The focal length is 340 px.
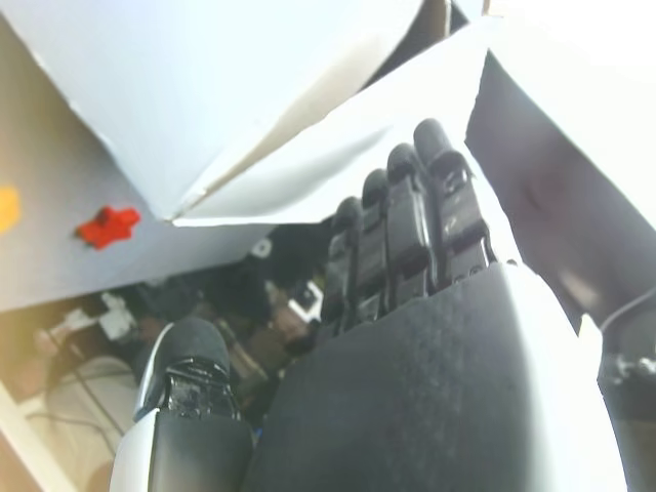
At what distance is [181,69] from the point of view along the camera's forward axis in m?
0.118

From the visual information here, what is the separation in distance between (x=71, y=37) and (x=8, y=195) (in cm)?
19.9

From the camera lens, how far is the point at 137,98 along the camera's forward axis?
12.4 centimetres

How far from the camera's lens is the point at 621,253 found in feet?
1.322

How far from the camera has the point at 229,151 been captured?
0.381ft

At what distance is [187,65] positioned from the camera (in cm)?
11.7

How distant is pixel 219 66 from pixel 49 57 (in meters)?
0.082

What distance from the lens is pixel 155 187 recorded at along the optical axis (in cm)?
12.6

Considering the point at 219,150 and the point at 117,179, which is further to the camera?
the point at 117,179

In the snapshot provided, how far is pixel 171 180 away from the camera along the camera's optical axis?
0.124 meters

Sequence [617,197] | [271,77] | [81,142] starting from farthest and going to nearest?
[617,197] > [81,142] > [271,77]

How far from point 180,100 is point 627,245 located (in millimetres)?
481

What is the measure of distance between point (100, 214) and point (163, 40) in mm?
310

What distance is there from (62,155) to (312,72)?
0.269 meters

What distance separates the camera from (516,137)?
0.436 meters

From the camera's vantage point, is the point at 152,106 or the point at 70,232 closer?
the point at 152,106

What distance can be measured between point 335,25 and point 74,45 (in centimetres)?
10.8

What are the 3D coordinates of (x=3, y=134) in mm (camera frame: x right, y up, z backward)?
(-233, 85, -219)

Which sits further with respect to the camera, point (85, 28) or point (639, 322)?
point (639, 322)

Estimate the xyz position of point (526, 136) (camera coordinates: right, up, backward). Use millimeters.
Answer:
(222, 159, -427)

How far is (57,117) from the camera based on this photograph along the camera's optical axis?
0.775ft

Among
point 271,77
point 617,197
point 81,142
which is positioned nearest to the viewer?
point 271,77

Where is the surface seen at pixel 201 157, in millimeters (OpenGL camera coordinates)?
(-53, 37, -119)
